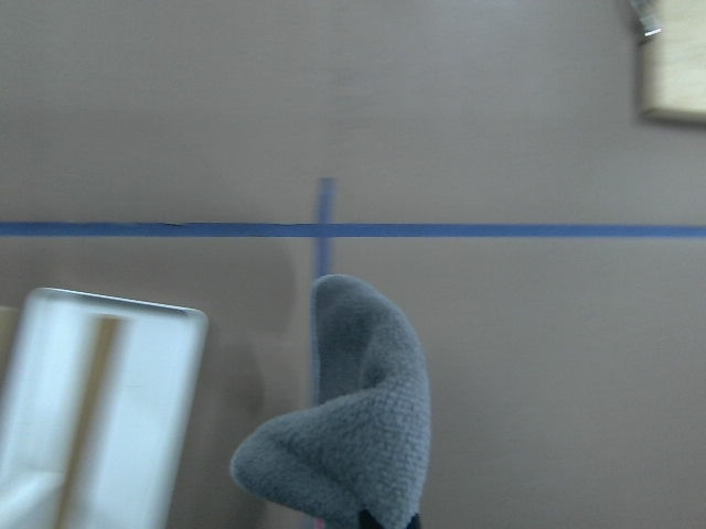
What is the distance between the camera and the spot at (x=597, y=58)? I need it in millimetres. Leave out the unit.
396
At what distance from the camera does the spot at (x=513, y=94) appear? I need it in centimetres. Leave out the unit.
38.6
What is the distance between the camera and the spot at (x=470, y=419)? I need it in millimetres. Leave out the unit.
372
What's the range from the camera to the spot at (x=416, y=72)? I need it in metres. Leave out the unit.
0.377
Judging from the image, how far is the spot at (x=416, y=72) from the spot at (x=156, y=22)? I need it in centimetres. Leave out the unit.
18.6
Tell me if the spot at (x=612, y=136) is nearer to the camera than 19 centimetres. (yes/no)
No.
